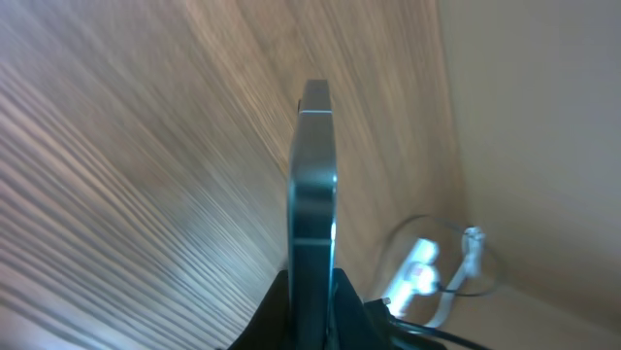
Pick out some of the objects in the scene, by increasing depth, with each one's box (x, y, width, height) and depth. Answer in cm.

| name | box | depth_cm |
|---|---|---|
| white power strip | [383, 227, 102, 101] | 61.0 |
| white plug | [462, 227, 23, 50] | 87.7 |

